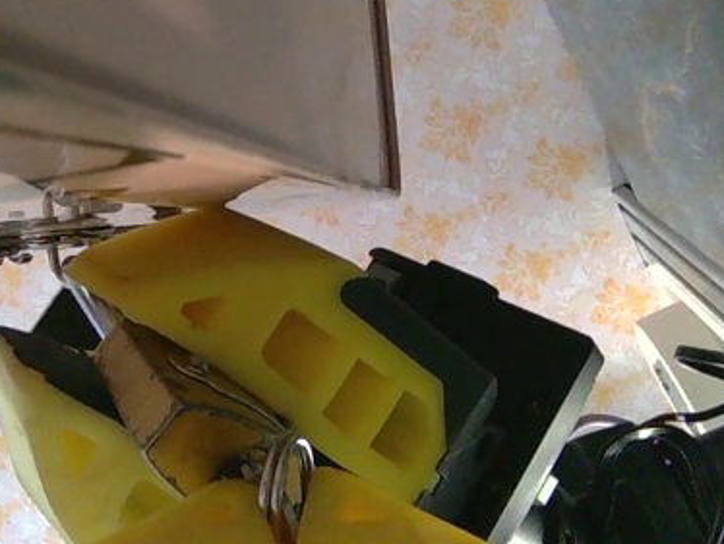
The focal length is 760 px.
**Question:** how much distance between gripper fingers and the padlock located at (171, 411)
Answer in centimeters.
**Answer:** roughly 2.0 centimeters

